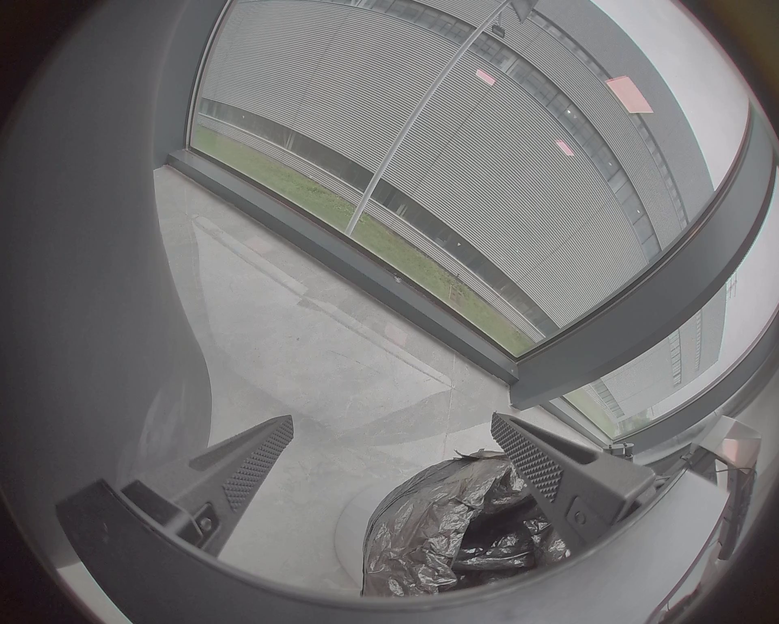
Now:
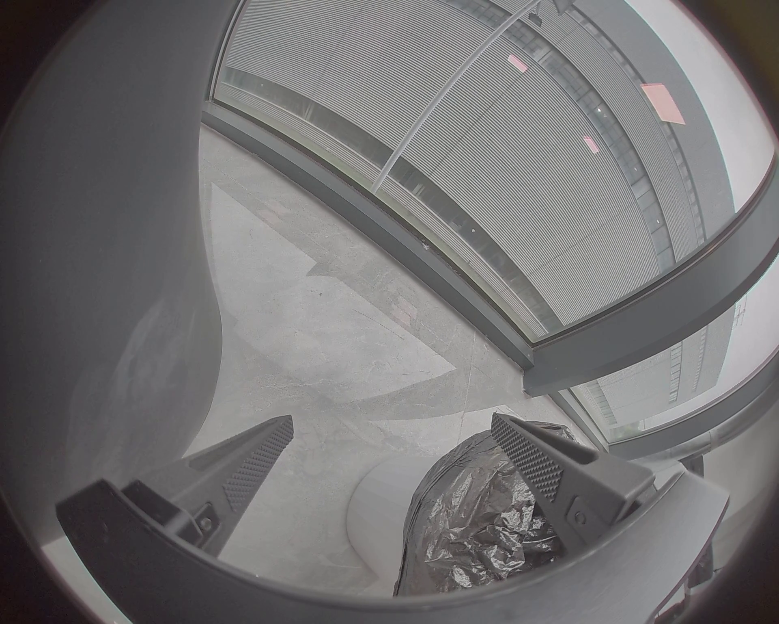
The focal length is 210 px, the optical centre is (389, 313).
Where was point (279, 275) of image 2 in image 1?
[259, 324]
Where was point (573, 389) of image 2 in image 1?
[567, 395]
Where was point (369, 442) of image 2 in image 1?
[351, 472]
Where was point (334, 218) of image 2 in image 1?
[309, 261]
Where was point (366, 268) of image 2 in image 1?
[341, 308]
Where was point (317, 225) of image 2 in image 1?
[293, 271]
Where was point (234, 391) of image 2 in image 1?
[226, 433]
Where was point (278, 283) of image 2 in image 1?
[258, 332]
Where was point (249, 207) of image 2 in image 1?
[228, 260]
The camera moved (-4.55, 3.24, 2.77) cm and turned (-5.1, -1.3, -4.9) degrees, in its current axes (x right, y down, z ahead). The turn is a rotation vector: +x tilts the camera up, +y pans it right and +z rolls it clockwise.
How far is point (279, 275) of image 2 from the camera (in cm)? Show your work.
Match in image 1: (259, 324)
Lens distortion: too large to triangulate
Estimated depth: about 31.9 cm
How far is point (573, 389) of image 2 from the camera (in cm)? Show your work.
Match in image 1: (567, 395)
Lens distortion: too large to triangulate
Estimated depth: about 70.6 cm
